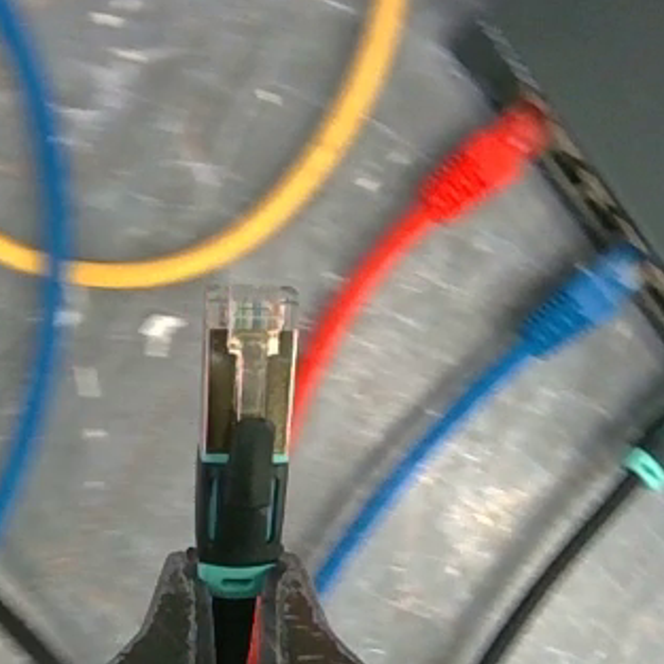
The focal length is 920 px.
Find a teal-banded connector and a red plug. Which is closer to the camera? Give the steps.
Teal-banded connector: pixel (249, 340), depth ≈ 11.6 cm
Red plug: pixel (486, 160), depth ≈ 22.3 cm
Compare the depths: 11.6 < 22.3
Closer to the camera: teal-banded connector
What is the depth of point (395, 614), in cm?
25.1
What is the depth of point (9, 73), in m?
0.22
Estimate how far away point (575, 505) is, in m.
0.26
